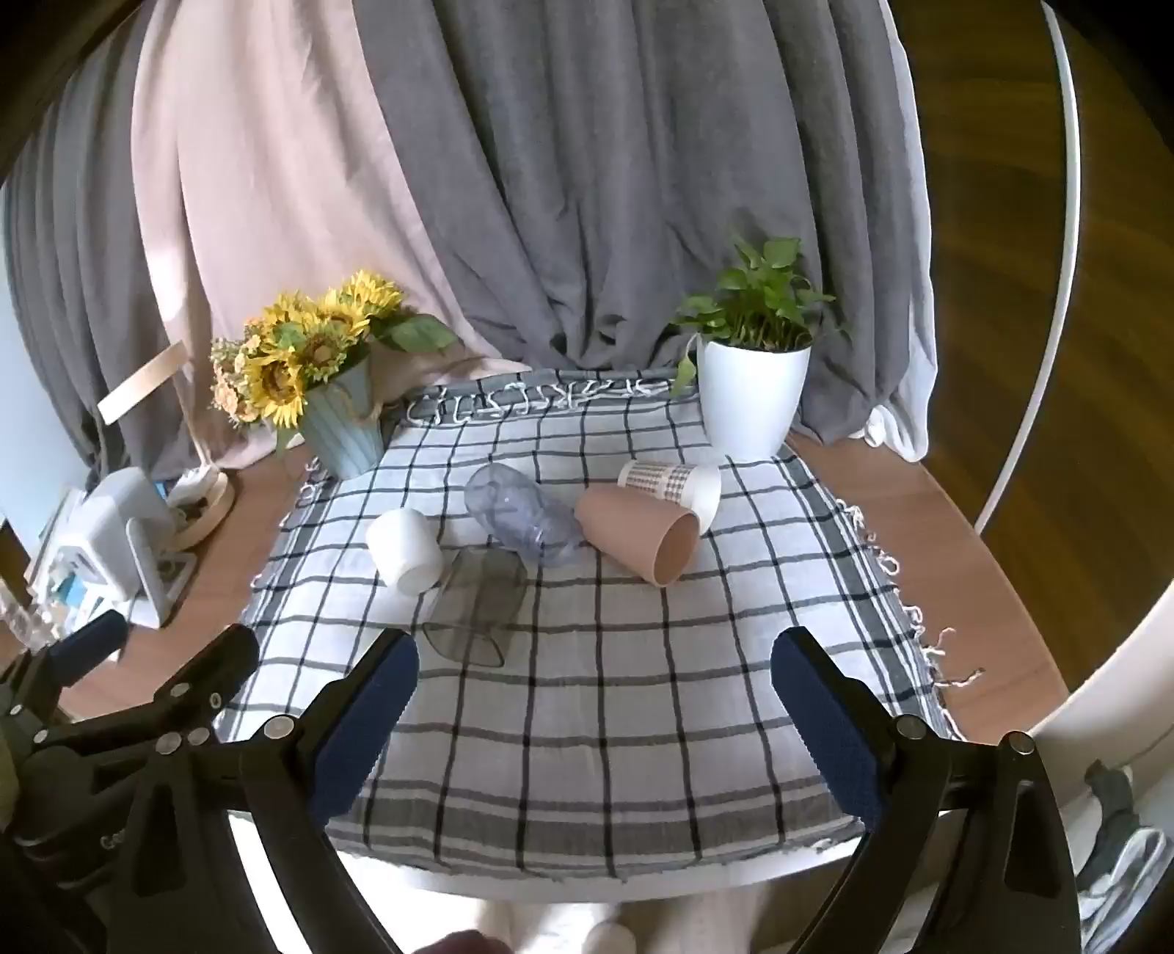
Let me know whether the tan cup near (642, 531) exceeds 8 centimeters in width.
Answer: No
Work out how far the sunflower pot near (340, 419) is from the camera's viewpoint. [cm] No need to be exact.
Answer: 53 centimeters
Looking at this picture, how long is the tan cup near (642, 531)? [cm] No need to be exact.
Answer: 12 centimeters
